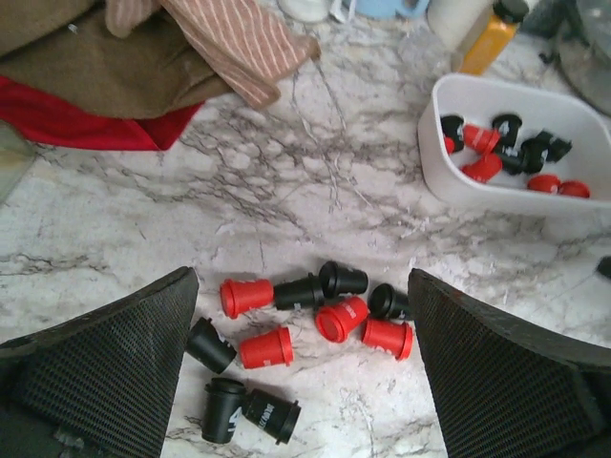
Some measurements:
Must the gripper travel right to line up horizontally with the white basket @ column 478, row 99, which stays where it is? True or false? true
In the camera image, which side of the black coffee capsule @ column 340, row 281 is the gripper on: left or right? left
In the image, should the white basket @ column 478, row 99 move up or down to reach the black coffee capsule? down
